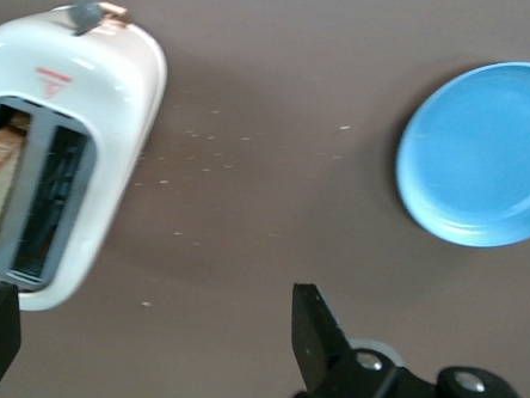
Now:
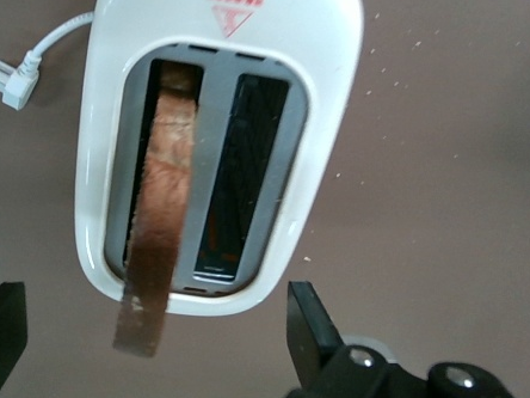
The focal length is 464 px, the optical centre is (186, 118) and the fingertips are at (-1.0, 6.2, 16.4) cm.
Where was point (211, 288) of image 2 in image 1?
[20, 285]
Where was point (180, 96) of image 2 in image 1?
[16, 132]
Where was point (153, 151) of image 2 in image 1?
out of view
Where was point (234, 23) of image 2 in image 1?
[52, 90]
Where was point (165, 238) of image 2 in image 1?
out of view
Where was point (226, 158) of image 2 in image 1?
[48, 186]
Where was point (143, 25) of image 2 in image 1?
out of view
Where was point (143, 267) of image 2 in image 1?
out of view
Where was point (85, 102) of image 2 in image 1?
out of view
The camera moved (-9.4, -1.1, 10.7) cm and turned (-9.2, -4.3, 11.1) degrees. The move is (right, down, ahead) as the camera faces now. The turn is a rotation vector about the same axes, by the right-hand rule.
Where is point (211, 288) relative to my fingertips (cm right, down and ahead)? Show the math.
Match in image 1: (20, 285)
Lens distortion: small
Without the rotation = (20, 285) rotated by (9.2, 4.3, -11.1) degrees = (91, 226)
Disparity in x = 91 - 211 = -120 px
Pixels from centre = 91 - 186 = -95 px
Depth = (focal length * move right - pixels from centre * move ahead) / disparity = (464 * (-9.4) - (-95) * 10.7) / (-120) = (-4361.6 - (-1016.5)) / (-120) = -3345.1 / (-120) = 27.9 cm
Right of the camera = (x - centre x) * depth / focal length = (211 - 186) * 27.9 / 464 = 1.5 cm
Down from the camera = (y - centre y) * depth / focal length = (288 - 118) * 27.9 / 464 = 10.2 cm
Offset = (right, down, depth) - fingertips = (1.5, 10.2, 27.9) - (-1.0, 6.2, 16.4) = (2.5, 4.0, 11.5) cm
Between the fingers? no
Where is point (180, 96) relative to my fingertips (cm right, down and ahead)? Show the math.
Match in image 1: (16, 132)
Lens distortion: small
Without the rotation = (16, 132) rotated by (9.2, 4.3, -11.1) degrees = (53, 87)
Disparity in x = 53 - 180 = -127 px
Pixels from centre = 53 - 186 = -133 px
Depth = (focal length * move right - pixels from centre * move ahead) / disparity = (464 * (-9.4) - (-133) * 10.7) / (-127) = (-4361.6 - (-1423.1)) / (-127) = -2938.5 / (-127) = 23.1 cm
Right of the camera = (x - centre x) * depth / focal length = (180 - 186) * 23.1 / 464 = -0.3 cm
Down from the camera = (y - centre y) * depth / focal length = (96 - 118) * 23.1 / 464 = -1.1 cm
Offset = (right, down, depth) - fingertips = (-0.3, -1.1, 23.1) - (-1.0, 6.2, 16.4) = (0.7, -7.3, 6.7) cm
Between the fingers? no
